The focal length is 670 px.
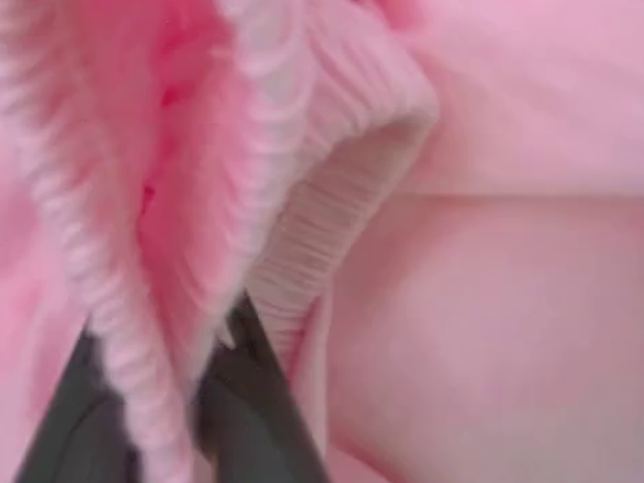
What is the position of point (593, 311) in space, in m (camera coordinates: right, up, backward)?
(0.056, -0.014, -0.157)

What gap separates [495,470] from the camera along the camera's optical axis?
16.0 cm

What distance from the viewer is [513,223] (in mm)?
152

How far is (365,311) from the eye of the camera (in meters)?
0.150

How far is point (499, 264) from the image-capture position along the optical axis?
0.154m

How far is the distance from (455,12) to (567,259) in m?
0.058

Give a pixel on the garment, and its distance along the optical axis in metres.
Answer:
[597,230], 0.153 metres

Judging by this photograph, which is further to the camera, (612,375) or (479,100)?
(612,375)

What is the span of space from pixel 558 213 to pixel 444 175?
1.04 inches

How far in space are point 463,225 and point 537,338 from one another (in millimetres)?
30

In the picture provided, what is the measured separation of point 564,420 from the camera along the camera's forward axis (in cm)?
16.1

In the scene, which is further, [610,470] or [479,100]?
[610,470]

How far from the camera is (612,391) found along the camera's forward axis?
160 mm

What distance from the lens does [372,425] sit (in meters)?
0.154

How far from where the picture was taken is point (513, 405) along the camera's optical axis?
6.26 inches

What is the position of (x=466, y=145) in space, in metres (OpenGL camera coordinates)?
(0.028, 0.019, -0.141)
